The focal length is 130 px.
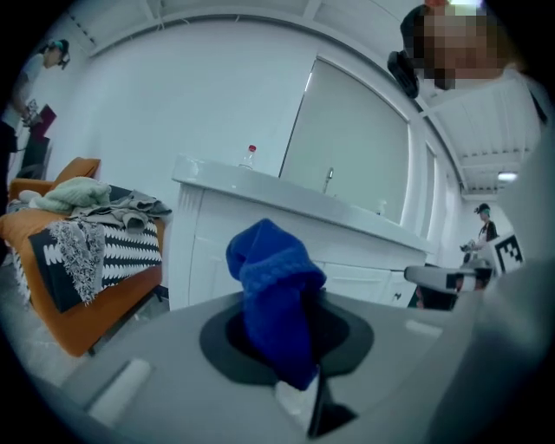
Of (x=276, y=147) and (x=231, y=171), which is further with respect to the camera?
(x=276, y=147)

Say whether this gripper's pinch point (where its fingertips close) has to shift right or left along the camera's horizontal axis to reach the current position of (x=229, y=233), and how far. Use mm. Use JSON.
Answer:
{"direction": "left", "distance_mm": 105}

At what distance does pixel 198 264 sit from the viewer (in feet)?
0.756

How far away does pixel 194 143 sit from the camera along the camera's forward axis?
0.599 meters

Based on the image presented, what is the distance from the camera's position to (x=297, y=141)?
35.19 inches

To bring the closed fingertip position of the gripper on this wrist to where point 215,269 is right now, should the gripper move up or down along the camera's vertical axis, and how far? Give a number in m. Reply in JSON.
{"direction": "down", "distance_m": 0.044}

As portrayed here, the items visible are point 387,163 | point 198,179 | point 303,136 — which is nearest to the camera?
point 198,179

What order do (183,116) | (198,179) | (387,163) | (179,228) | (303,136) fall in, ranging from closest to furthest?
(198,179)
(179,228)
(183,116)
(303,136)
(387,163)

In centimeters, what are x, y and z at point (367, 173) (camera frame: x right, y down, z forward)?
(81.3, -45.0, 104.6)

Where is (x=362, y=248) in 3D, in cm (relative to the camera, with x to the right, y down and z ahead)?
(22.4, 7.4, 31.4)

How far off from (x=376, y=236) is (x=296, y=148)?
0.846 metres

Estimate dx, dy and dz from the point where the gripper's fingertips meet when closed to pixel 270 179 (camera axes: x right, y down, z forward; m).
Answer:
(-0.023, -0.123, 0.100)

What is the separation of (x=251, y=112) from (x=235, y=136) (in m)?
0.195

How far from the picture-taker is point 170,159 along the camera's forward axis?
0.579m

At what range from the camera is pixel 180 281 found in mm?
224

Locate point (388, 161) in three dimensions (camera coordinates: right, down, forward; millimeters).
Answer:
(1161, -640, 1095)

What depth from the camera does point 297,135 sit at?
88.7cm

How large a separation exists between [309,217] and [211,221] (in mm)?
191

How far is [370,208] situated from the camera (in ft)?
3.600

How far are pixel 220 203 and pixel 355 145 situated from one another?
1290mm

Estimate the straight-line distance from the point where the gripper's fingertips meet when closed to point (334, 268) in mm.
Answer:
238

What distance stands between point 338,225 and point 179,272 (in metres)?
0.364

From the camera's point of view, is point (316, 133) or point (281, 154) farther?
point (316, 133)

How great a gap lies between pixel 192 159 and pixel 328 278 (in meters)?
0.382

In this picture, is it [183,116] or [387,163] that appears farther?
[387,163]

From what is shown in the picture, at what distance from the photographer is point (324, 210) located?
0.236 m

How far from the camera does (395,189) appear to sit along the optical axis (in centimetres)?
115.7
